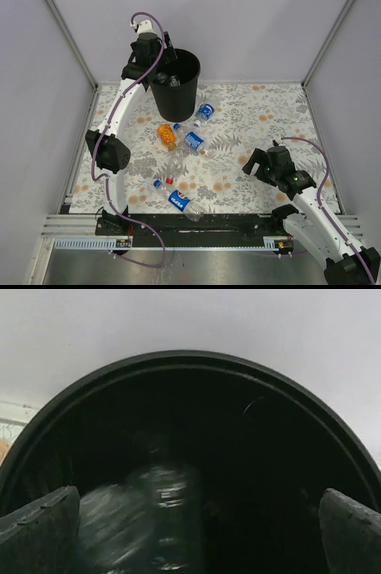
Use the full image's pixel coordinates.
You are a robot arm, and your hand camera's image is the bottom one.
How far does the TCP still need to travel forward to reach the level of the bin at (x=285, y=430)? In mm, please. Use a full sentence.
The axial distance from the jaws to the bin at (x=285, y=430) is 121 mm.
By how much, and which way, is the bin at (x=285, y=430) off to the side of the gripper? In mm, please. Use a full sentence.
With respect to the gripper tips, the lateral displacement of the bin at (x=285, y=430) is 62 mm to the right.
